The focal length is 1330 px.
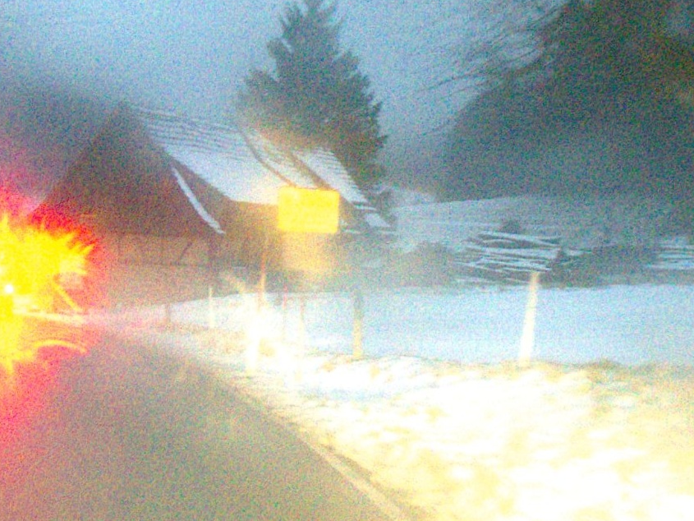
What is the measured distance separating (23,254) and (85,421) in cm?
3982

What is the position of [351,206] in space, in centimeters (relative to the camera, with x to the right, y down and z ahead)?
(5, -79, 2045)

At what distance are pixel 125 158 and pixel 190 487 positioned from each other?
156ft

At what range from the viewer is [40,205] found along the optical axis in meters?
52.7

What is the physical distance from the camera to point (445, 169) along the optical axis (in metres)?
20.2

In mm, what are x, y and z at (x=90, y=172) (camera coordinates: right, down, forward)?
(-11063, -3632, 56768)

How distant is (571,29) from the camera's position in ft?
35.0

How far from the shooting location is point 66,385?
18671mm

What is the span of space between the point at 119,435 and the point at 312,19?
29.2 ft

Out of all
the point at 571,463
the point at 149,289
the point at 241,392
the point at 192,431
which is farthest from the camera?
the point at 149,289

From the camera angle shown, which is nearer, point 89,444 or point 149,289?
point 89,444

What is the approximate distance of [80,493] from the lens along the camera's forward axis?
9425 millimetres

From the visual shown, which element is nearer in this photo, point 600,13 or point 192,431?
point 600,13

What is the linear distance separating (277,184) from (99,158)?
3783 cm

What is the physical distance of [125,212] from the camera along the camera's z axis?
184ft

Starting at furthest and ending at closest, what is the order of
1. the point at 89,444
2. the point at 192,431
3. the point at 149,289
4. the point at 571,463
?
the point at 149,289
the point at 192,431
the point at 89,444
the point at 571,463

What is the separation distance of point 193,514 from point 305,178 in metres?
11.7

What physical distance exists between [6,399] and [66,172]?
41.8 meters

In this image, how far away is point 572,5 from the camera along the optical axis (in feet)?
34.5

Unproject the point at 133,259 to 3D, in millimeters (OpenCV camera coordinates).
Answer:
(-9154, -63, 56364)

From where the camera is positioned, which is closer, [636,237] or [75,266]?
[75,266]

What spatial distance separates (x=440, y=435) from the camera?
1185 cm

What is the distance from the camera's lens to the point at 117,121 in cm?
5640
